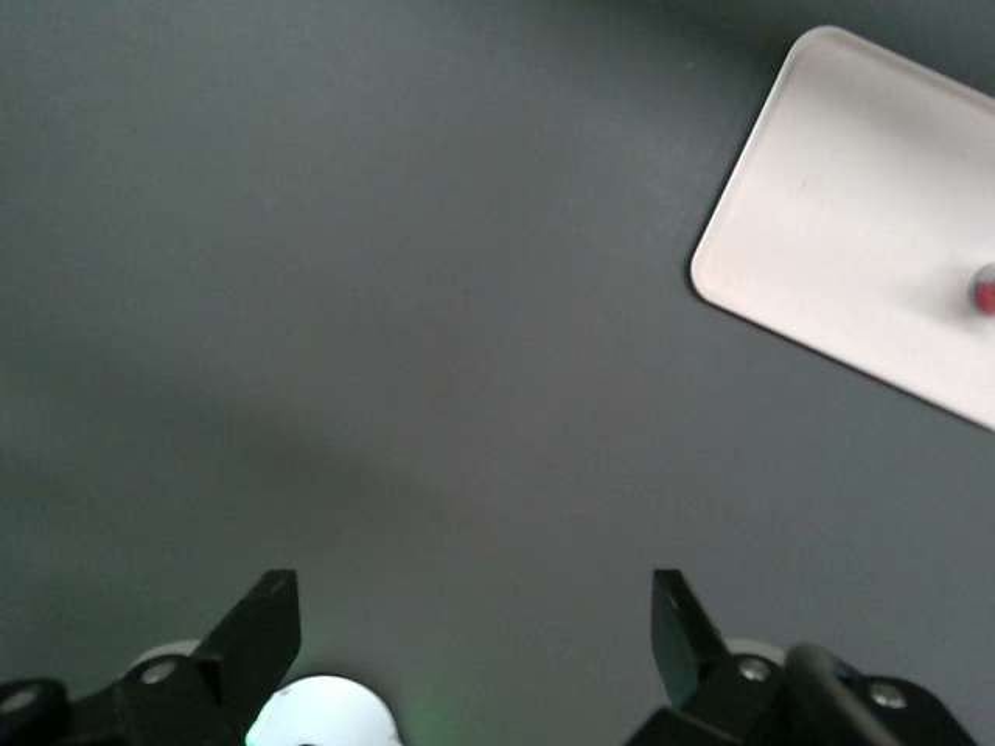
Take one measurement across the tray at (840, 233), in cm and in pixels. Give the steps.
Actual size ≈ 26.3 cm
Edge pixels: (835, 360), (960, 85)
Apparent size = √((960 - 835)² + (360 - 85)²) = 302 px
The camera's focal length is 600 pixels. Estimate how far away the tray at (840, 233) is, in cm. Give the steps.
Depth = focal length × actual size / apparent size = 600 × 26.3 / 302 = 52.3 cm
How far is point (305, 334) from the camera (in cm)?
57.4
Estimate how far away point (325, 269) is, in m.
0.564
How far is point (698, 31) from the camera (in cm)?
52.5
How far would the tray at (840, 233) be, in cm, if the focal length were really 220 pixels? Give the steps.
Depth = focal length × actual size / apparent size = 220 × 26.3 / 302 = 19.2 cm
